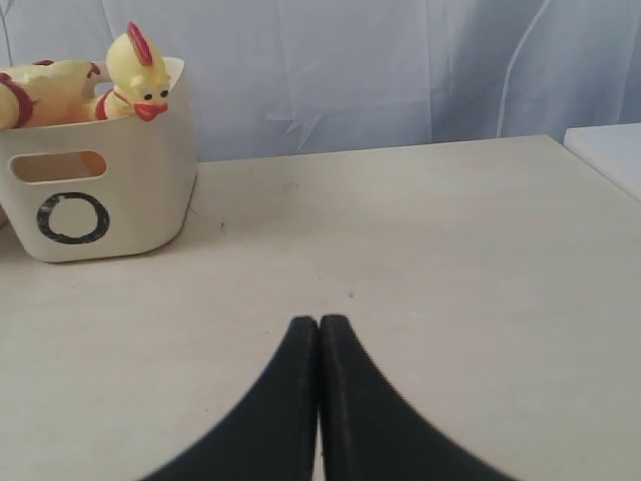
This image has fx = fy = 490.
(1) Which is farther out, the spot at pixel (295, 352) or the spot at pixel (340, 196)?
Options: the spot at pixel (340, 196) | the spot at pixel (295, 352)
Solution: the spot at pixel (340, 196)
(2) how far is it the spot at pixel (416, 404) to the spot at pixel (50, 174)
Options: 0.11 metres | 0.37 metres | 0.25 metres | 0.17 metres
Solution: 0.37 metres
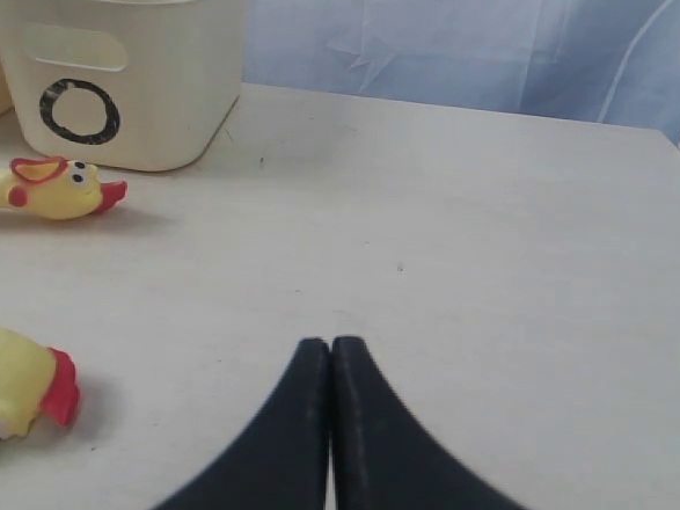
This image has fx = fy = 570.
(3) Which is farther out, the spot at pixel (291, 447) or the spot at pixel (434, 261)?
Options: the spot at pixel (291, 447) | the spot at pixel (434, 261)
Solution: the spot at pixel (434, 261)
(4) how far is it the spot at pixel (145, 408) to the spot at pixel (558, 261)
Options: 0.18 metres | 0.32 metres | 0.56 metres
Solution: 0.32 metres
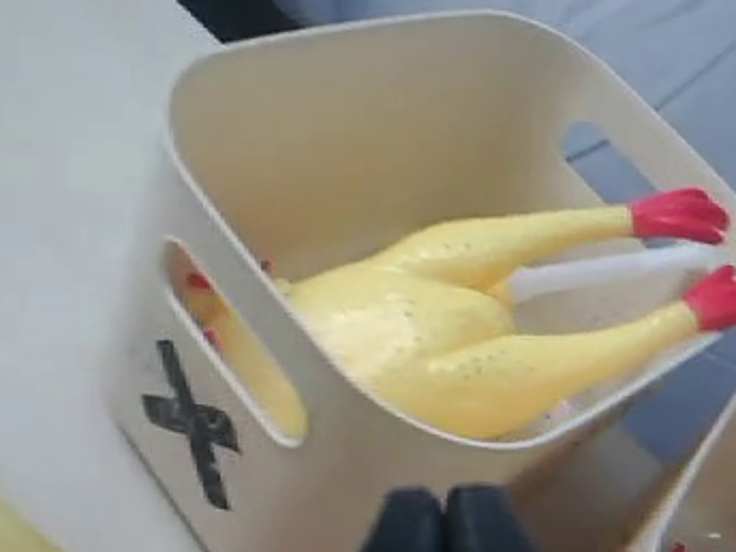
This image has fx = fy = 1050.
(5) Which is farther out, the spot at pixel (208, 448) or the spot at pixel (520, 210)?
Options: the spot at pixel (208, 448) | the spot at pixel (520, 210)
Solution: the spot at pixel (520, 210)
(6) how far is it the spot at pixel (69, 67) to the spot at pixel (208, 448)
Options: 0.40 metres | 0.27 metres
Solution: 0.27 metres
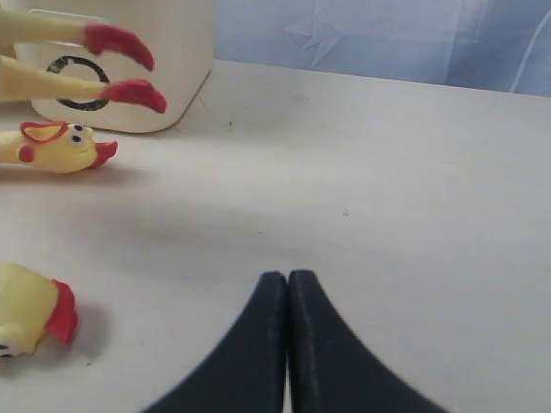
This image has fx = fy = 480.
(7) Which is farther out, the spot at pixel (305, 81) or the spot at pixel (392, 32)?
Options: the spot at pixel (392, 32) | the spot at pixel (305, 81)
Solution: the spot at pixel (392, 32)
(8) how far is it the spot at pixel (446, 234) to the spot at pixel (44, 285)
Options: 0.66 metres | 0.31 metres | 1.43 metres
Solution: 0.31 metres
